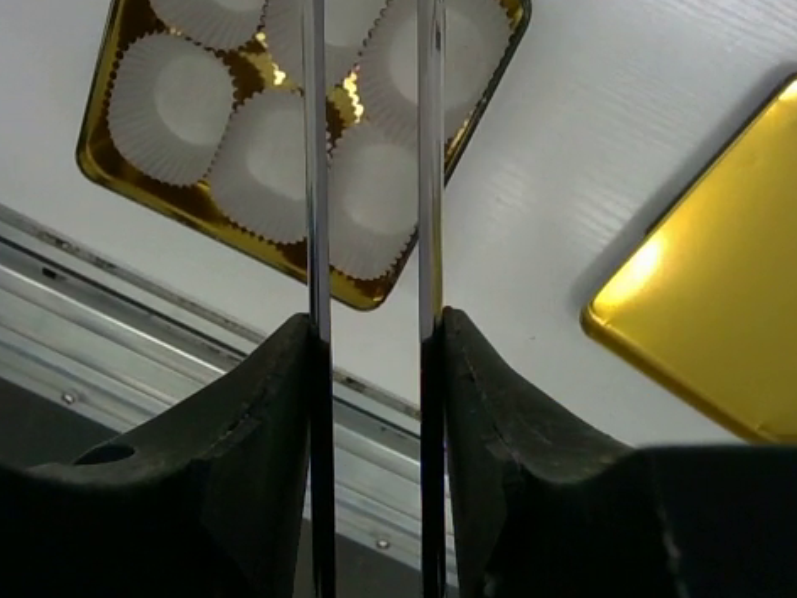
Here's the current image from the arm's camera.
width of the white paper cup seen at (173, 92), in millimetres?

Roughly 56 millimeters.

